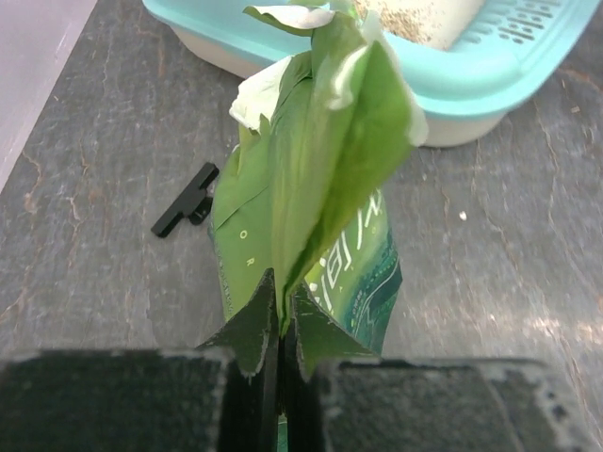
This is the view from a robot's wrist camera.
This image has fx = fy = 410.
Prompt: How far back from the lens is the small black clip near x=187, y=200, in millimeters?
Response: Roughly 440 millimeters.

Prompt: Report the depth value at pixel x=82, y=212. (in millimeters)
Response: Roughly 472 millimeters.

Prompt: How far off is pixel x=483, y=243 from whoever took this picture, in millimeters?
Response: Roughly 385 millimeters.

Prompt: How far does pixel x=531, y=287 sit from the small black clip near x=187, y=200, in millimeters?
Response: Roughly 346 millimeters.

Prompt: Pixel x=531, y=287 and pixel x=224, y=45: which of them is farther from the lens?
Response: Pixel x=224, y=45.

